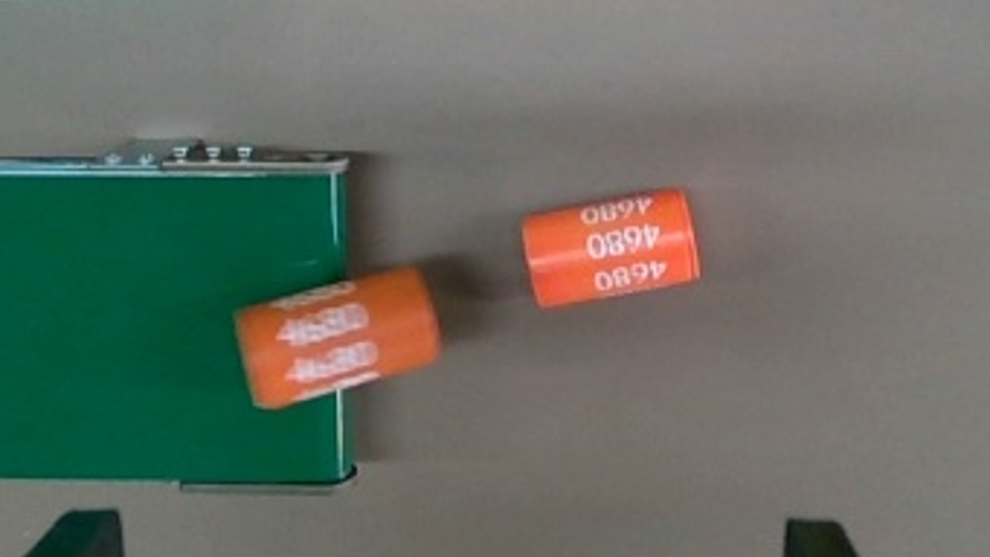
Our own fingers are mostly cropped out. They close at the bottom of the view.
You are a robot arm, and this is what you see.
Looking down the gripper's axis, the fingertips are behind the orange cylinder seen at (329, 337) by 325 mm.
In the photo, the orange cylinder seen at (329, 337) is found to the left of the gripper.
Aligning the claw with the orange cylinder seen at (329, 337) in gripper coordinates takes 78 mm left and 66 mm down.
